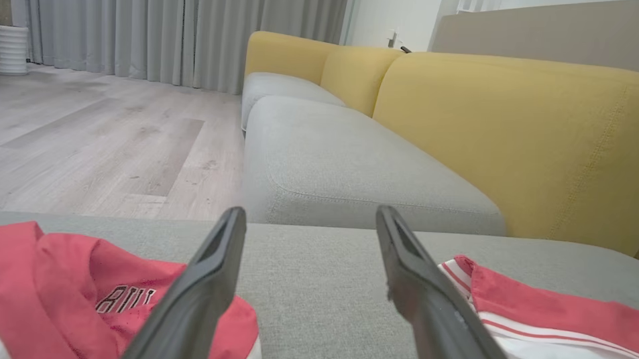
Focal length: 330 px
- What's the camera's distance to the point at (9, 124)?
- approx. 147.2 cm
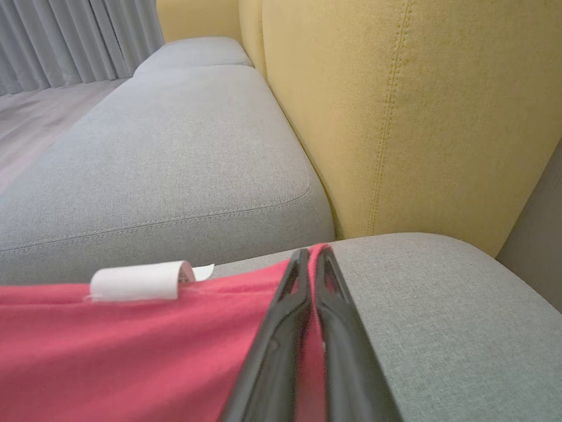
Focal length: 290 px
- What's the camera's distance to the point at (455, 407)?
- approx. 15.7 cm
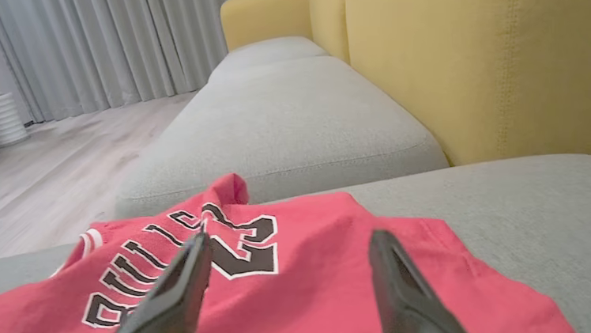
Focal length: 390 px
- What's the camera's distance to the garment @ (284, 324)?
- approx. 21.8 cm
